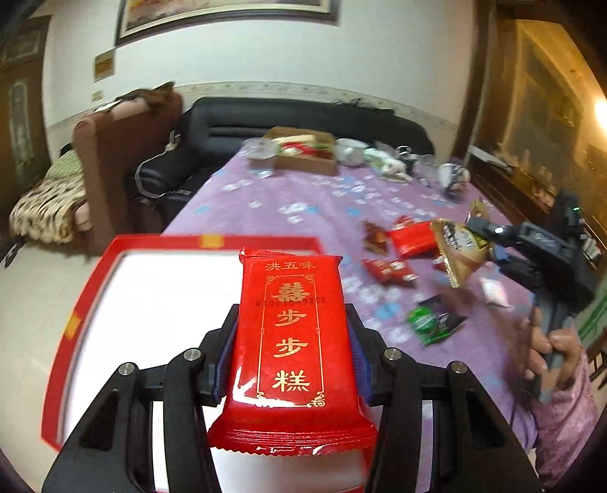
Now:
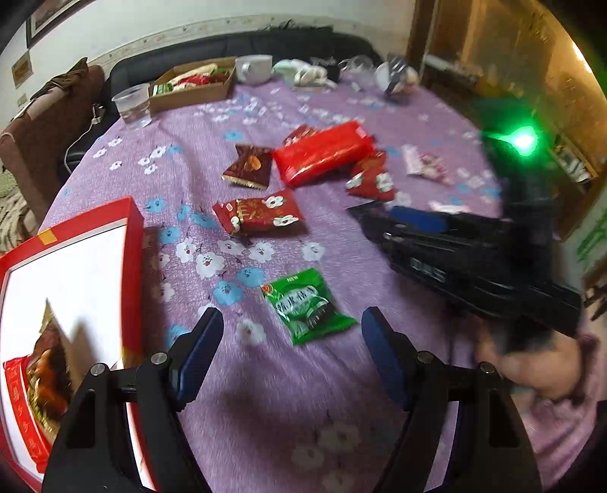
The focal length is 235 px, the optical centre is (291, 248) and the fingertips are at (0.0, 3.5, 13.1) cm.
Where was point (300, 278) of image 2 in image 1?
[420, 311]
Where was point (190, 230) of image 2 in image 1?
[352, 272]
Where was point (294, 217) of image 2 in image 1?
[414, 276]
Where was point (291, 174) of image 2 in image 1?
[403, 249]
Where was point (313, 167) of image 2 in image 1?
[417, 247]
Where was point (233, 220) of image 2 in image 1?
[385, 272]
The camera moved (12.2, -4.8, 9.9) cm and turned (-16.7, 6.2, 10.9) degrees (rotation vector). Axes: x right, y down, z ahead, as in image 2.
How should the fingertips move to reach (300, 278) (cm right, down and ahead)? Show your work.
Same point in image 1: (420, 311)
Lens distortion: too large to triangulate
Depth by eye ≈ 15.8 cm
Right of the camera = (x - centre x) × depth / focal length = (300 - 291) × 15.8 / 235 = 0.6 cm
Down from the camera = (y - centre y) × depth / focal length = (278 - 248) × 15.8 / 235 = 2.0 cm
From the fingertips = (right, down, depth) - fingertips = (0.6, 2.0, 15.8) - (0.0, 3.5, 13.1) = (0.6, -1.5, 2.7) cm
If I closed now, would that point be between the fingertips? no
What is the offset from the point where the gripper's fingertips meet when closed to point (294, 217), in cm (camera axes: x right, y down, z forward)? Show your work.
Same point in image 1: (414, 276)
Lens distortion: too large to triangulate
Depth by eye ≈ 18.1 cm
Right of the camera = (x - centre x) × depth / focal length = (294 - 291) × 18.1 / 235 = 0.2 cm
Down from the camera = (y - centre y) × depth / focal length = (217 - 248) × 18.1 / 235 = -2.4 cm
From the fingertips = (right, down, depth) - fingertips = (0.2, -2.4, 18.1) - (0.0, 3.5, 13.1) = (0.2, -5.9, 5.0) cm
If I closed now, would that point be between the fingertips? no
